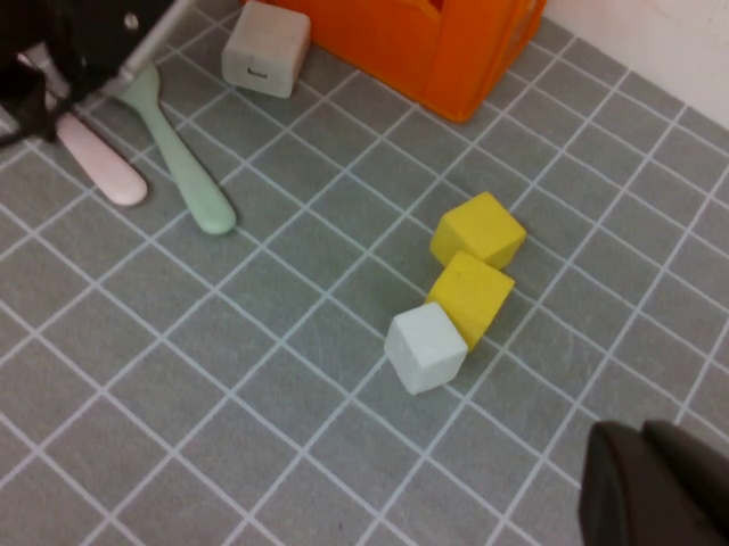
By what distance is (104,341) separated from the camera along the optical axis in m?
0.37

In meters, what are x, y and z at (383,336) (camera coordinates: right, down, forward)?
(0.012, 0.028, 0.393)

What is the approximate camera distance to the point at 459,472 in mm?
359

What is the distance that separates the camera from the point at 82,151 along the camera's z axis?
1.370 ft

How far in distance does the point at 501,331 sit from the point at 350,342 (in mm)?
90

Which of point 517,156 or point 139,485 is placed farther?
point 517,156

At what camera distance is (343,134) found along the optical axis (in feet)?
1.53

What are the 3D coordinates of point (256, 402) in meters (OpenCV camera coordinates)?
(-0.055, 0.060, 0.363)

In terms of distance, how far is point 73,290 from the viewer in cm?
37.9

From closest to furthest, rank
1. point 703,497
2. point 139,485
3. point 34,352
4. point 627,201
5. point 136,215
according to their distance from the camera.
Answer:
1. point 703,497
2. point 139,485
3. point 34,352
4. point 136,215
5. point 627,201

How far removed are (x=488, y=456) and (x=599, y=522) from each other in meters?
0.27

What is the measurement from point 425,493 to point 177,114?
28.4cm

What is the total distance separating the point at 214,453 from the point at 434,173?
0.23 meters

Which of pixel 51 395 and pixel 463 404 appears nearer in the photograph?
pixel 51 395

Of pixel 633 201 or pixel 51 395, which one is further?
pixel 633 201

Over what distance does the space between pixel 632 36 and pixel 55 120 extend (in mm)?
411

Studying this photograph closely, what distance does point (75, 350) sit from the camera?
36.3 cm

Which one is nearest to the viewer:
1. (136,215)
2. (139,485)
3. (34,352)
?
(139,485)

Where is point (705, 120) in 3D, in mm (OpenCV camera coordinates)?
(257, -126, 521)

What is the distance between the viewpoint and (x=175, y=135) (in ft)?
1.45

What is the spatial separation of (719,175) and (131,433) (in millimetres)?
427

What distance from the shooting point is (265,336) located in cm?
38.3

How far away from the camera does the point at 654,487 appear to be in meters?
0.09
